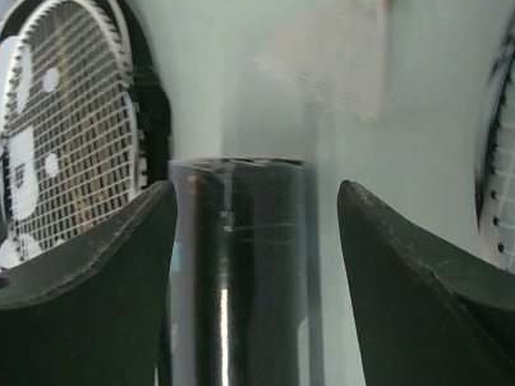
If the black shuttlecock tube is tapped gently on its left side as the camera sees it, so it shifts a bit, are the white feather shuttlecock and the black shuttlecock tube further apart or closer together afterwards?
closer together
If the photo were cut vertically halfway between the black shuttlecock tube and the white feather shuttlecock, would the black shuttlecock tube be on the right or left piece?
left
